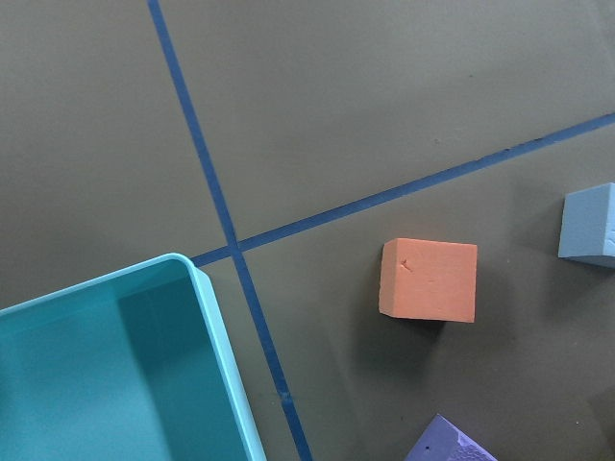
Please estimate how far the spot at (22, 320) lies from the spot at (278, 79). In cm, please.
Just about 29.0 cm.
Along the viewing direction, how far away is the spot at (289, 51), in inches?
16.3 in, roughly.
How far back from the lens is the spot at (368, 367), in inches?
I'd say 15.3 in.
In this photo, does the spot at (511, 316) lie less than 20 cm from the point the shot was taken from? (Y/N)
N
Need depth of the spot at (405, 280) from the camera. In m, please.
Close to 0.340 m.
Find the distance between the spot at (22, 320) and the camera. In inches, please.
I'd estimate 13.4 in.
